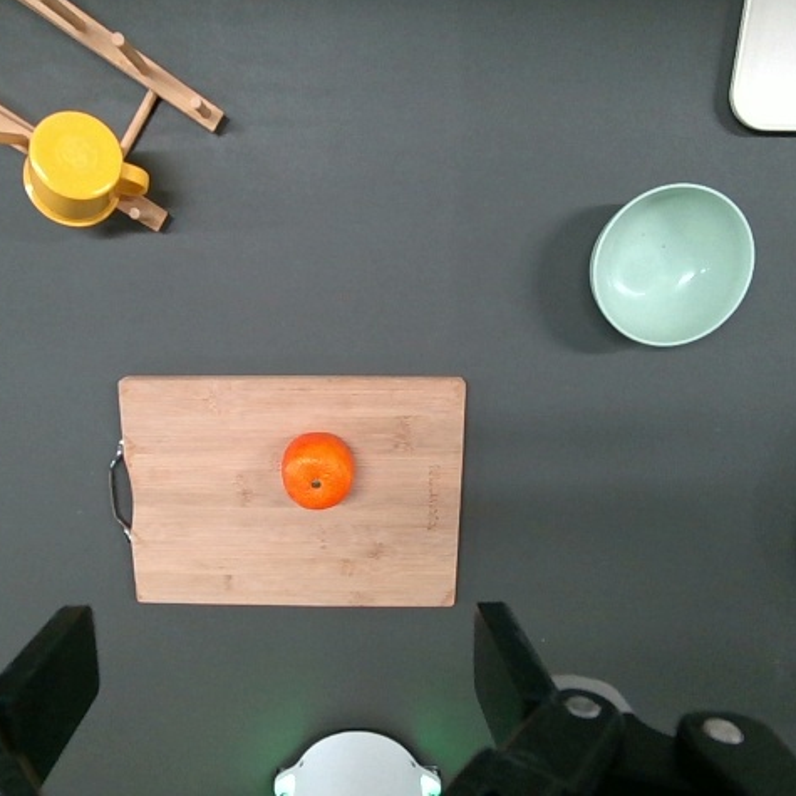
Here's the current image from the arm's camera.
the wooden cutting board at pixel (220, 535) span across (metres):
0.32
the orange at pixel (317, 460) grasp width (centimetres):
6
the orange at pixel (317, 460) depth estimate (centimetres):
57
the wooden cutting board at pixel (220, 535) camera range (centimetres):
66
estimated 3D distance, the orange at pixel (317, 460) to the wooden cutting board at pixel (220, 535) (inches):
6
